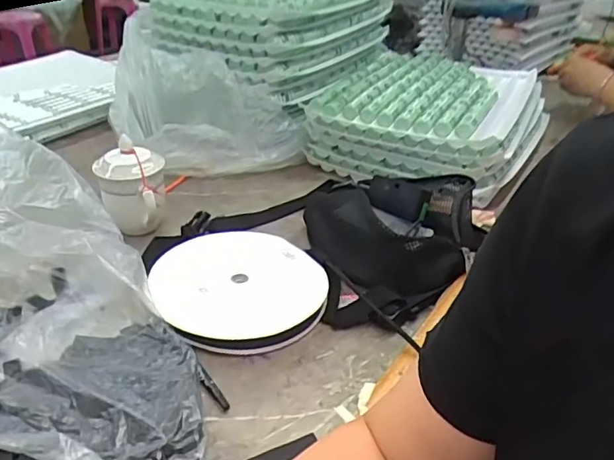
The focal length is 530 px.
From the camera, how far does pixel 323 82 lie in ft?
3.295

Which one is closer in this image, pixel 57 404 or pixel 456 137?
pixel 57 404

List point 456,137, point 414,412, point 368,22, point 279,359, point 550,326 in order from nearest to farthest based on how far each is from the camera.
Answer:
1. point 550,326
2. point 414,412
3. point 279,359
4. point 456,137
5. point 368,22

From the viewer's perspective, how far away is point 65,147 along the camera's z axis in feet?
3.285

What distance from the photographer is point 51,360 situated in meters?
0.481

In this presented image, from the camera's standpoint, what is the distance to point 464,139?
2.573 ft

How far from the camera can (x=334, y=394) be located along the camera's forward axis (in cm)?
48.6

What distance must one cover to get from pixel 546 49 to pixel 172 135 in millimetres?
1219

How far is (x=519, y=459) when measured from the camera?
26.7 cm

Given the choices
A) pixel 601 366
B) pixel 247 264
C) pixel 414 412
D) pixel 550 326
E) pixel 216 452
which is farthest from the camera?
pixel 247 264

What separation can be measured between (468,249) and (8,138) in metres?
0.615

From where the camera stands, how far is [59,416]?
427 mm

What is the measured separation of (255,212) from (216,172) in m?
0.139

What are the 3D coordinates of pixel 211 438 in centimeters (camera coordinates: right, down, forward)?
(-7.9, 17.3, 44.1)

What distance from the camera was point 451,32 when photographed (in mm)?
1308

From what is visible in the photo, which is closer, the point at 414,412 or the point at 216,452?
the point at 414,412

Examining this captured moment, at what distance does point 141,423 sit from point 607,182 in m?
0.373

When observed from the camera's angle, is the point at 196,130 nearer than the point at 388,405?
No

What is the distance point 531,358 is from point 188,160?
0.685 meters

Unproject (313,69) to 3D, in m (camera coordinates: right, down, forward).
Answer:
(0.011, -0.290, 0.954)

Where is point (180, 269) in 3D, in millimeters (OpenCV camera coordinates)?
(-138, 44, 579)

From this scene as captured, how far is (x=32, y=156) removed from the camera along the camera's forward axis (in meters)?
0.688
